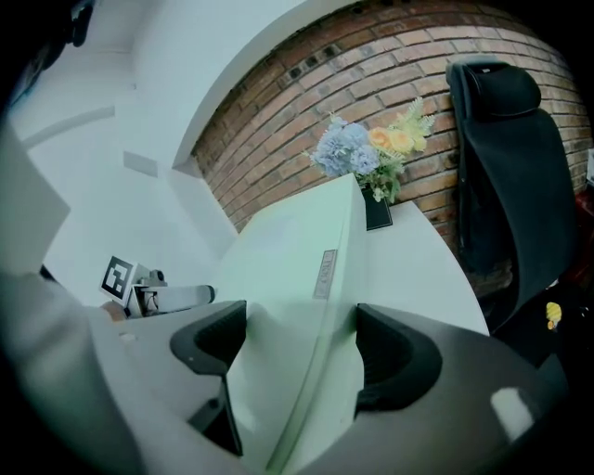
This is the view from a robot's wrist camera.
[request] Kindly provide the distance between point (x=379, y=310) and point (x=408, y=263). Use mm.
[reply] 223
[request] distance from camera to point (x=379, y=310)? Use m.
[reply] 0.08
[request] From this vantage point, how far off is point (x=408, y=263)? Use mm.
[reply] 233
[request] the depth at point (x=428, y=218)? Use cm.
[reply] 39
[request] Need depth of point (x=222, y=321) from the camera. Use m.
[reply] 0.07
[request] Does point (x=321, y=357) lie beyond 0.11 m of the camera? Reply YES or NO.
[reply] NO
